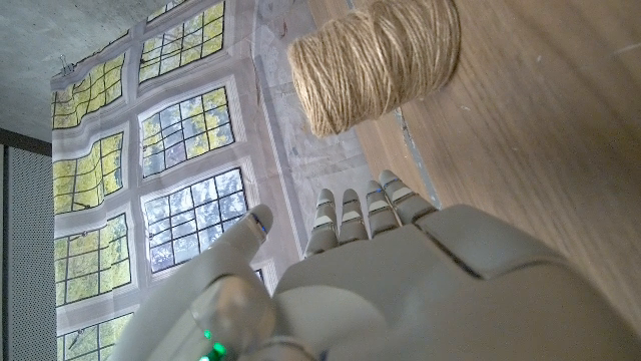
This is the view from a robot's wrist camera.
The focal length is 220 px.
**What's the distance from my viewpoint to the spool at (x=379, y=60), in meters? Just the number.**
0.138

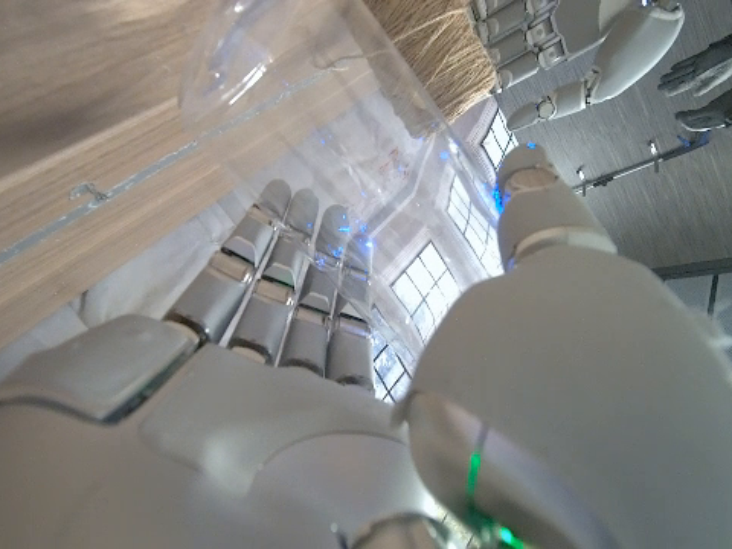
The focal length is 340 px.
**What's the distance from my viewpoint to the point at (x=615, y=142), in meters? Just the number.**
1.719

